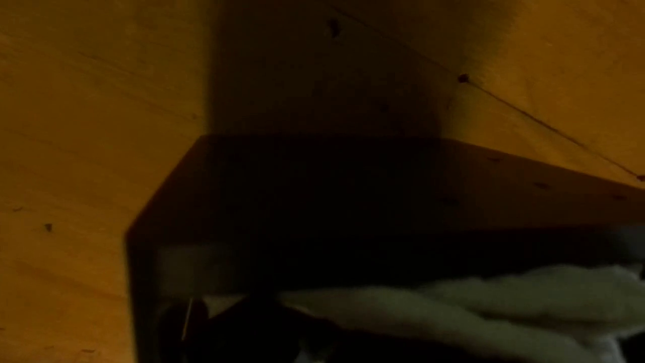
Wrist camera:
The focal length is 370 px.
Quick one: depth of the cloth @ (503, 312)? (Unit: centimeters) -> 8.2 cm, roughly.
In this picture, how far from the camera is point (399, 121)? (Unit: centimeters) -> Close to 20.7 cm.
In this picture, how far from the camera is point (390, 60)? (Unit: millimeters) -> About 198 mm.
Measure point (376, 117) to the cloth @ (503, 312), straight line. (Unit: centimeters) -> I'd say 14.0 cm.
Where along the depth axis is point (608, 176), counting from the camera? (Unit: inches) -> 9.3 in or so.
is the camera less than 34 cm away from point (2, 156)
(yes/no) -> yes
